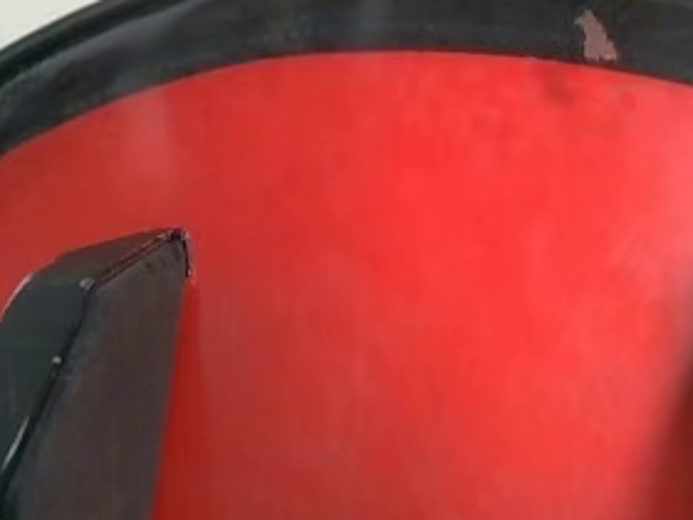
Operator: what depth is the spot at (454, 456) at
Robot: It's roughly 9.8 cm from the lens.
Operator: i need the depth for the spot at (436, 169)
Robot: 11.6 cm from the camera.
Operator: Depth-wise, the spot at (149, 13) or the spot at (23, 370): which comes first?
Robot: Going with the spot at (23, 370).
